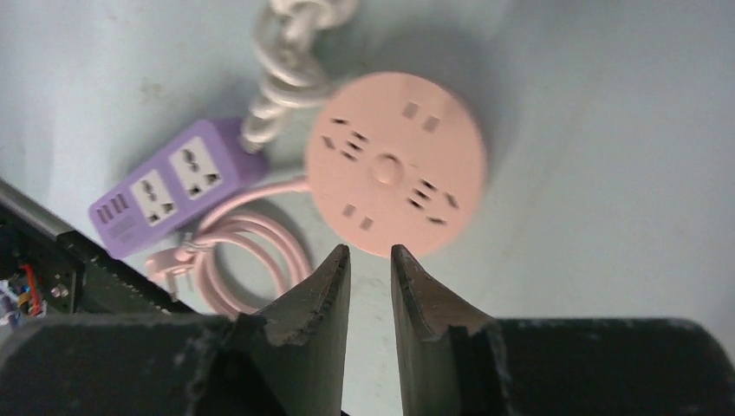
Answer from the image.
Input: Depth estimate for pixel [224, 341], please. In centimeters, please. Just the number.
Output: 4
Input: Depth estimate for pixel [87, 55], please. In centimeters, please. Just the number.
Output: 30
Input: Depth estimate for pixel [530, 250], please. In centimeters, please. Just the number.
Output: 21
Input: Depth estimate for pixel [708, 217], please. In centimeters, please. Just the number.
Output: 18
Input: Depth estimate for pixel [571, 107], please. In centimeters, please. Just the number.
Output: 19
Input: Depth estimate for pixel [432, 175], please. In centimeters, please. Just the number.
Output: 19
